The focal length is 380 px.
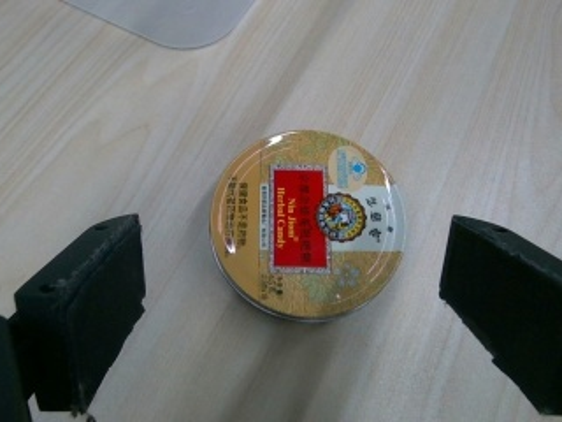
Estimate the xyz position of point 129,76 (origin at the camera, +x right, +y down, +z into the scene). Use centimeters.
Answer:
(-7.4, -6.5, 18.1)

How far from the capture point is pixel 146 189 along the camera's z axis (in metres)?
0.162

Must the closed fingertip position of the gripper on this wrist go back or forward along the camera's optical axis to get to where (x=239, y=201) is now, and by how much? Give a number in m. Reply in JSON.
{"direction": "forward", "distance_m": 0.023}

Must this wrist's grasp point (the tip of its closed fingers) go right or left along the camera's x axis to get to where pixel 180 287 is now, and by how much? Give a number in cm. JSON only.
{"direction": "left", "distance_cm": 4.3}

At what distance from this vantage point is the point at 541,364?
0.233ft

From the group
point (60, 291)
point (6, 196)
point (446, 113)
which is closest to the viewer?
point (60, 291)

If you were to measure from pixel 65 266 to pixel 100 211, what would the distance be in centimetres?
9.6

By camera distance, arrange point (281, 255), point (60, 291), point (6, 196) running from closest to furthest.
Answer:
point (60, 291)
point (281, 255)
point (6, 196)

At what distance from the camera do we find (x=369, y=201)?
0.140 metres

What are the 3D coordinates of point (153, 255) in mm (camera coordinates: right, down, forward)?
(-52, 18, 152)

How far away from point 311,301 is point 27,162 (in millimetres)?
138

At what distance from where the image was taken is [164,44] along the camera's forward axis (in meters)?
0.188

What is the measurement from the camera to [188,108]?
0.177 m

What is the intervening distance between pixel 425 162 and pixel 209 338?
11.9cm

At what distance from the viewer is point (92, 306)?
0.069 meters

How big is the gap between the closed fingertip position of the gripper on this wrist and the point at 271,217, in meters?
0.023

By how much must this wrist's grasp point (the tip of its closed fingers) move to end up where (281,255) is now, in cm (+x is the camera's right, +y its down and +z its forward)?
(-0.3, 0.8, 1.7)

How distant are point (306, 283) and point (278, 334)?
0.030 m

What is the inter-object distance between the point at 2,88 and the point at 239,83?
114mm

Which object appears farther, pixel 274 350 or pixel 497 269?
pixel 274 350

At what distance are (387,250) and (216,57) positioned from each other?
12.6 cm

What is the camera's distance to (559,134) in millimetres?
184

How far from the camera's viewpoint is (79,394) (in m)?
0.065

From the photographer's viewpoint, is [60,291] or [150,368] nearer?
[60,291]

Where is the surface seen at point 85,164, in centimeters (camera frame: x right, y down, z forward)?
(-8.7, -2.1, 16.4)

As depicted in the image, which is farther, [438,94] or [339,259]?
[438,94]

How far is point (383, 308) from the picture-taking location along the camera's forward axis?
15.1 centimetres
